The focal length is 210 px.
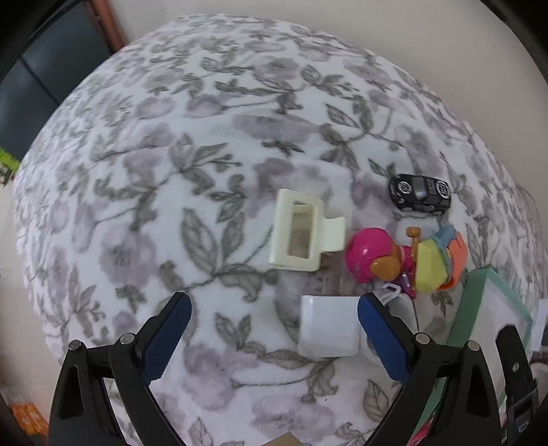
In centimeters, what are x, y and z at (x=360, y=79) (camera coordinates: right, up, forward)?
(11.8, 21.3, 21.0)

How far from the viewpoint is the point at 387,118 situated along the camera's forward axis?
0.628 feet

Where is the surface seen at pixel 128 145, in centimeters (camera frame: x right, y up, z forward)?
(-16.6, 10.3, 18.4)

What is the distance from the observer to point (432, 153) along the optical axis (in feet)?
0.58

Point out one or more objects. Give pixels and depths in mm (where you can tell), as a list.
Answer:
- yellow-orange toy [441, 260]: 115 mm
- dark cabinet [41, 89]
- black toy car [419, 193]: 149 mm
- white charger block [328, 325]: 123 mm
- floral blanket [171, 164]: 175 mm

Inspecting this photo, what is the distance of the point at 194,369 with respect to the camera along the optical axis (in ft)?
0.45

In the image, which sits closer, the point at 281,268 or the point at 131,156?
the point at 281,268

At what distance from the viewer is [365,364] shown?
13.7 centimetres

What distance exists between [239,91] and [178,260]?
0.20m

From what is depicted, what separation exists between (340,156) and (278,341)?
166 mm

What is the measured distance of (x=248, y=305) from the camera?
150mm

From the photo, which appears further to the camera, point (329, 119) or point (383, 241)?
point (329, 119)

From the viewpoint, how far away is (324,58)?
0.724 feet

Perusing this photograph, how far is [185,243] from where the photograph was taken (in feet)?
0.52

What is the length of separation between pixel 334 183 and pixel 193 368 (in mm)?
194

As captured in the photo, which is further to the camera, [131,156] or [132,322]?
[131,156]

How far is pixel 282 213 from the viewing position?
0.14 metres

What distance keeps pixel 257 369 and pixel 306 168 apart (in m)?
0.17
